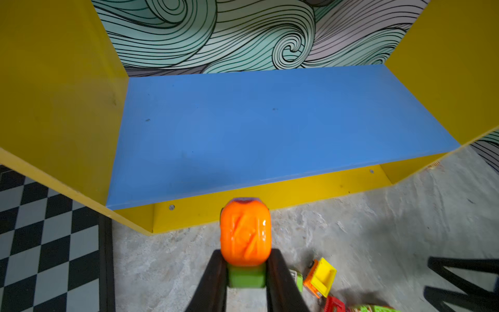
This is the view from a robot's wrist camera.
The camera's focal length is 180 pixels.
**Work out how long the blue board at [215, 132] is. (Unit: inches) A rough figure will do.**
Judging from the image, the blue board at [215, 132] is about 19 inches long.

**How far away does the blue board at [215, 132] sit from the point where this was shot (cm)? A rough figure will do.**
The distance from the camera to the blue board at [215, 132] is 24 centimetres.

